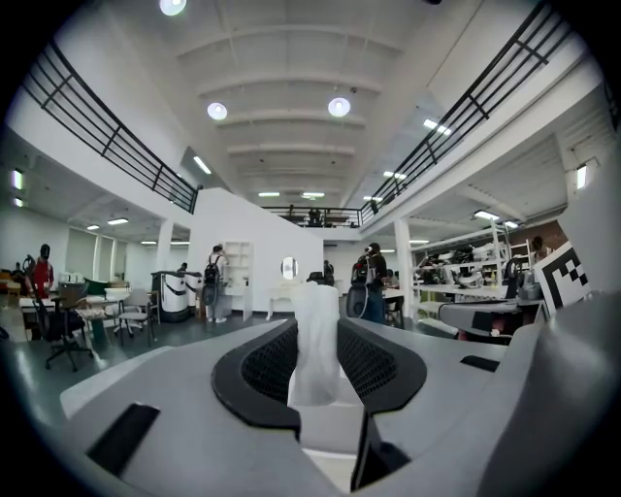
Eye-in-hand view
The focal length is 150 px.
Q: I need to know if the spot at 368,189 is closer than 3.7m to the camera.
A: no
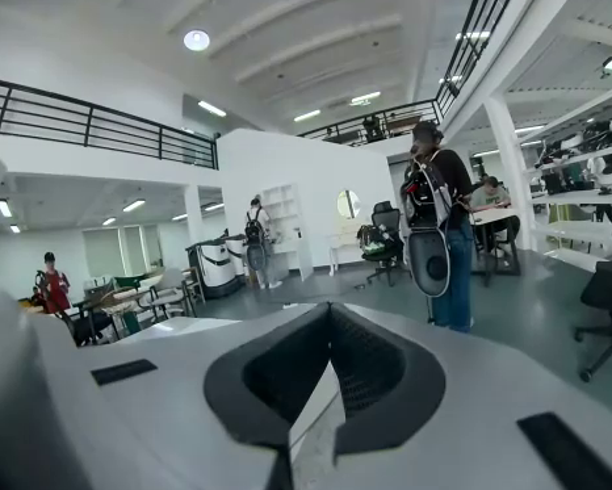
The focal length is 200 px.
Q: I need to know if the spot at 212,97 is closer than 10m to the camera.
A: yes
